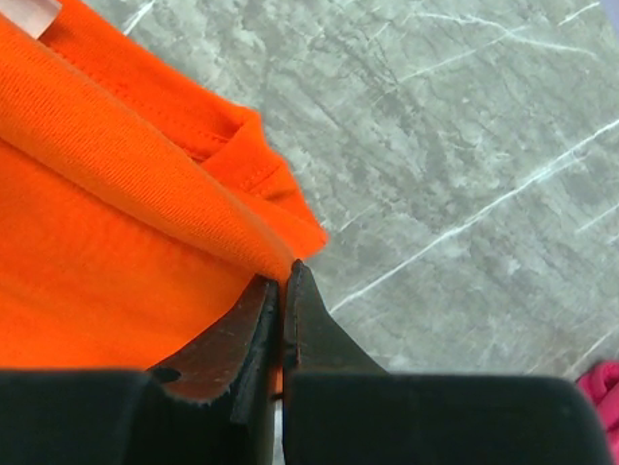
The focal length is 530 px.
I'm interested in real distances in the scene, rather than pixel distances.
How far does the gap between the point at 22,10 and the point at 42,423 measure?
0.565ft

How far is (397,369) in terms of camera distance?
10.11 inches

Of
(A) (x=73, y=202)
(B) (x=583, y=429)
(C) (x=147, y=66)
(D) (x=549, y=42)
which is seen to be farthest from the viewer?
(D) (x=549, y=42)

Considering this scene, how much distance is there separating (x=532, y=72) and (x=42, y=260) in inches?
9.41

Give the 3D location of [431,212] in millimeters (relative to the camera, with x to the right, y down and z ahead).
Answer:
(58, -10, 253)

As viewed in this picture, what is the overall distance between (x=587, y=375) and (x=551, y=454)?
0.317m

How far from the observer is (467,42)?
0.816 ft

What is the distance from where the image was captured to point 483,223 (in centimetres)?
26.6

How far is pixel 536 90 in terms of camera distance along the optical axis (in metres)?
0.268

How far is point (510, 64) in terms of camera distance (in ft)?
0.853

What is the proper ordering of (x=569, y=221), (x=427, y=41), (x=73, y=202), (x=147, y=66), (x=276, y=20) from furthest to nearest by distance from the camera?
(x=569, y=221), (x=427, y=41), (x=276, y=20), (x=147, y=66), (x=73, y=202)

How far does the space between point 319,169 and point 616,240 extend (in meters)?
0.192

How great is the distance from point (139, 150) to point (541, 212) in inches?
8.73

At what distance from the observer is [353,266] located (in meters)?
0.241

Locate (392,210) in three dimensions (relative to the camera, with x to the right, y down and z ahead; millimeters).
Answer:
(38, -10, 245)

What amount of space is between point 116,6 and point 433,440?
0.653 ft

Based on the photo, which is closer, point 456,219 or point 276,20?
point 276,20

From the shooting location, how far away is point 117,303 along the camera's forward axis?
16.3 cm

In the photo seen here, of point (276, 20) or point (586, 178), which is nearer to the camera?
point (276, 20)

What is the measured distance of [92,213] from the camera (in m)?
0.154

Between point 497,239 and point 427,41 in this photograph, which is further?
point 497,239

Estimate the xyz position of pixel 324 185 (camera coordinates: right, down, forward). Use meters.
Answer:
(0.007, -0.021, 0.230)

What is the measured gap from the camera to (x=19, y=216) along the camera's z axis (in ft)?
0.492
